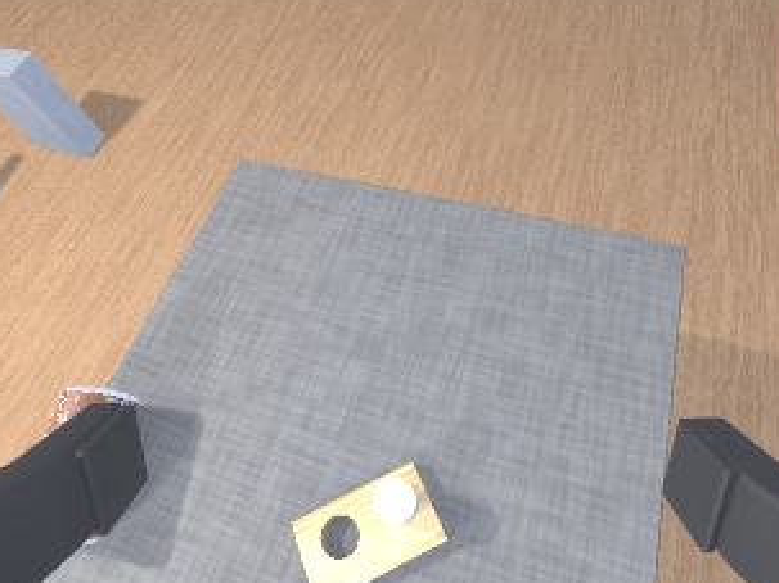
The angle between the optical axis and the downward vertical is 28 deg.
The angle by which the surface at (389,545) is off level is 0 deg.
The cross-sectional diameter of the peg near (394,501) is 33 mm.
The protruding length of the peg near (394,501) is 37 mm.
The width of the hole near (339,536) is 33 mm.
